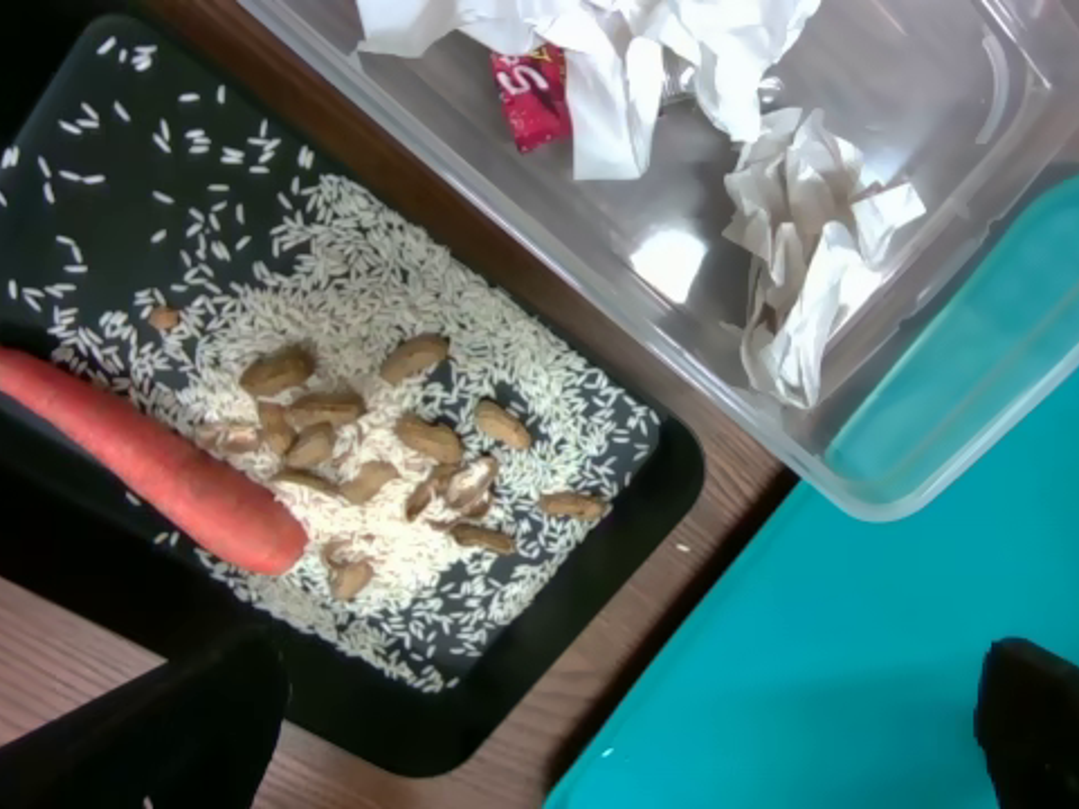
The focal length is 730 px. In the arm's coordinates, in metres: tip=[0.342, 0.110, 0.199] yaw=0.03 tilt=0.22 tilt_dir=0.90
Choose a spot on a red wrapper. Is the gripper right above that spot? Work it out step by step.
Red wrapper: pixel (536, 95)
Where the gripper would land: (556, 346)
Gap right in the image ≈ -0.007 m
Gap up in the image ≈ 0.088 m
Image right, in the arm's axes = (cos(yaw), sin(yaw)) = (cos(0.03), sin(0.03)) = (1.000, 0.030)
Image up, in the arm's axes = (-sin(yaw), cos(yaw)) = (-0.030, 1.000)
Move = gap right × image right + gap up × image up = -0.007 × (1.000, 0.030) + 0.088 × (-0.030, 1.000) = (-0.010, 0.088) m
Target = tip + move = (0.342, 0.110) + (-0.010, 0.088) = (0.332, 0.198) m
Distance to move = √((-0.010)² + 0.088²) = 0.089 m
Lined up (within 0.02 m)? 0.089 ≥ 0.02, so no
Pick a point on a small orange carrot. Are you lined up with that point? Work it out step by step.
Small orange carrot: pixel (138, 459)
Where the gripper would land: (556, 346)
Gap right in the image ≈ -0.152 m
Gap up in the image ≈ -0.035 m
Image right, in the arm's axes = (cos(yaw), sin(yaw)) = (cos(0.03), sin(0.03)) = (1.000, 0.030)
Image up, in the arm's axes = (-sin(yaw), cos(yaw)) = (-0.030, 1.000)
Move = gap right × image right + gap up × image up = -0.152 × (1.000, 0.030) + (-0.035) × (-0.030, 1.000) = (-0.151, -0.040) m
Target = tip + move = (0.342, 0.110) + (-0.151, -0.040) = (0.191, 0.070) m
Distance to move = √((-0.151)² + (-0.040)²) = 0.156 m
Lined up (within 0.02 m)? 0.156 ≥ 0.02, so no
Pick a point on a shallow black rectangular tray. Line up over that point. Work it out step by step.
Shallow black rectangular tray: pixel (48, 225)
Where the gripper would land: (556, 346)
Gap right in the image ≈ -0.176 m
Gap up in the image ≈ 0.046 m
Image right, in the arm's axes = (cos(yaw), sin(yaw)) = (cos(0.03), sin(0.03)) = (1.000, 0.030)
Image up, in the arm's axes = (-sin(yaw), cos(yaw)) = (-0.030, 1.000)
Move = gap right × image right + gap up × image up = -0.176 × (1.000, 0.030) + 0.046 × (-0.030, 1.000) = (-0.177, 0.041) m
Target = tip + move = (0.342, 0.110) + (-0.177, 0.041) = (0.165, 0.151) m
Distance to move = √((-0.177)² + 0.041²) = 0.182 m
Lined up to begin with (within 0.02 m)? 0.182 ≥ 0.02, so no
